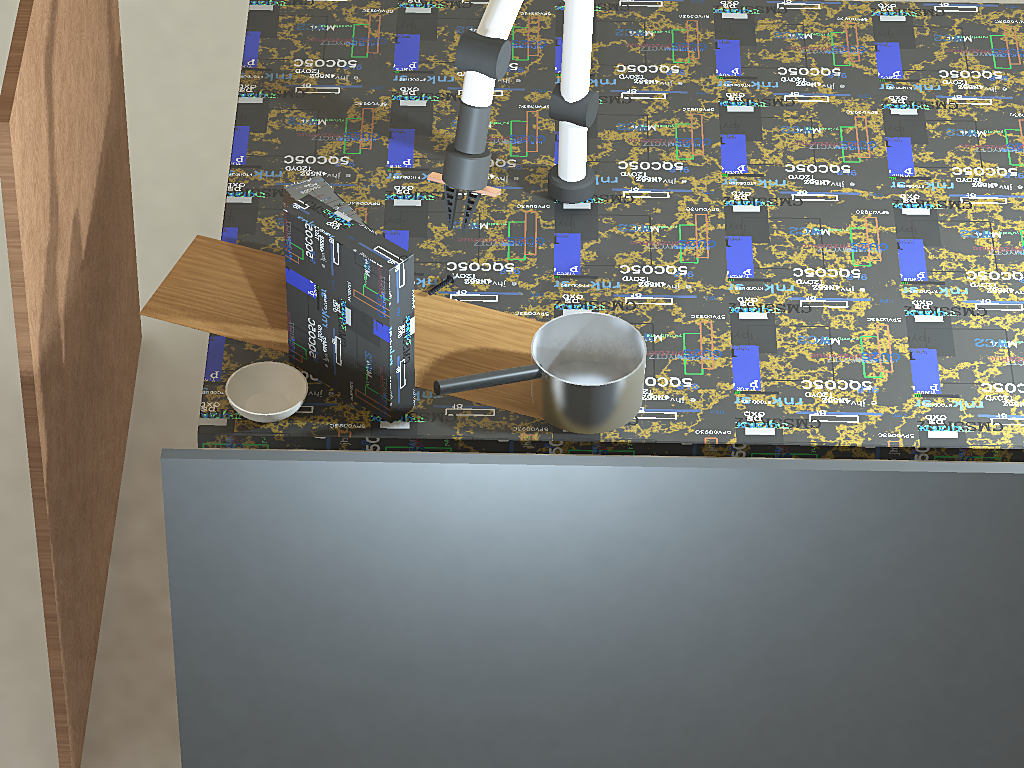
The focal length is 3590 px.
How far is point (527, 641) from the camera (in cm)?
503.4
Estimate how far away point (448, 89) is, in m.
5.92
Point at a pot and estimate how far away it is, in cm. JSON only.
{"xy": [576, 373], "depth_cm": 536.3}
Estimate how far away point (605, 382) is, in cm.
534.8
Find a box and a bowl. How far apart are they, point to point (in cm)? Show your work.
Box: at (350, 307), depth ~ 520.0 cm
Bowl: at (266, 391), depth ~ 532.3 cm
Gap in the image plane ~ 17.8 cm
Depth gap = 532.3 - 520.0 = 12.3 cm
Straight-line distance = sqrt(gap in the image plane**2 + depth gap**2) = sqrt(17.8**2 + 12.3**2) = 21.6 cm
